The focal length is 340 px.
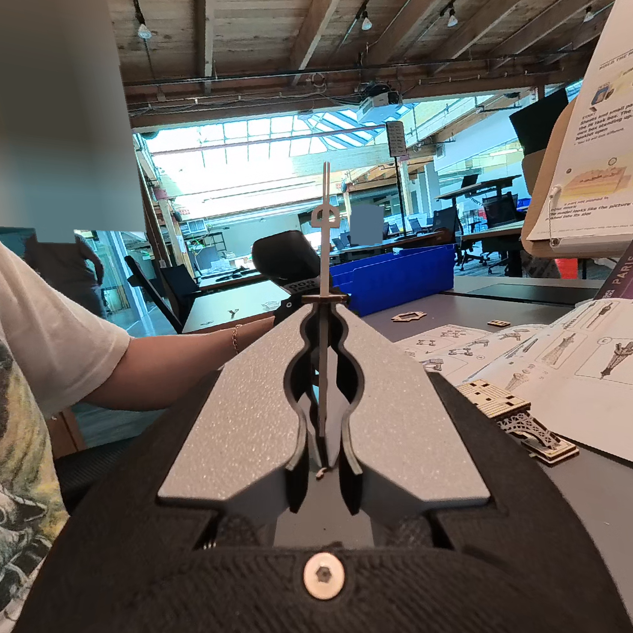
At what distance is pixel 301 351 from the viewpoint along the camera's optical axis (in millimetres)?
101

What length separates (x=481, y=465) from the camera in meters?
0.067

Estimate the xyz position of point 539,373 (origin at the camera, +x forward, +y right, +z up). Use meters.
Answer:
(0.285, 0.190, -0.050)

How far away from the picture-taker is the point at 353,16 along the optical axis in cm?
439.9

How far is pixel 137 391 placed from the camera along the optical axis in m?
0.414

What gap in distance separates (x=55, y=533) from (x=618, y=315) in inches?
18.94

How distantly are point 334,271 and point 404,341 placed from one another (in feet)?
1.442

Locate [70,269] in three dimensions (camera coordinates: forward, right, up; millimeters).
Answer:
(1976, -1367, 248)

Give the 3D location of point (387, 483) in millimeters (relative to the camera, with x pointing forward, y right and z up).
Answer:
(64, 14, -33)

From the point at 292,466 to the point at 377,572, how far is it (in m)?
0.026

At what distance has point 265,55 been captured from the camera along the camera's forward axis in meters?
4.823

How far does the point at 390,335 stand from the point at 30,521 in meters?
0.470

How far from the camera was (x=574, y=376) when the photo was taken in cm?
26.8

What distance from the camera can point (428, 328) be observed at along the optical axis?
0.557m

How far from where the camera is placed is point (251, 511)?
0.214 feet

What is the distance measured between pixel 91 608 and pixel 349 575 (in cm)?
3.7

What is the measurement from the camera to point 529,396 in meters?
0.272
